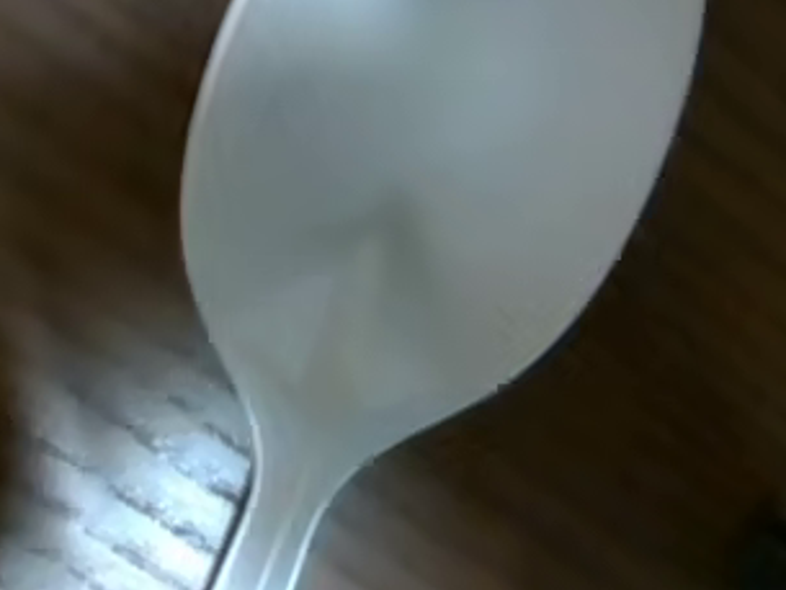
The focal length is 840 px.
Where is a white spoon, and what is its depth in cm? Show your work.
Position in the image: (449, 142)
Opposite edges: (181, 198), (579, 315)
Size in the image = √((579 - 181)² + (315 - 198)²) = 415 px
Physical size ≈ 3.8 cm
Distance from the camera = focal length × physical size / size in the image = 840 × 3.8 / 415 = 7.7 cm
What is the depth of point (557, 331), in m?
0.078
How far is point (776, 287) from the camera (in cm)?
8.4
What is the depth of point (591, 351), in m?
0.087
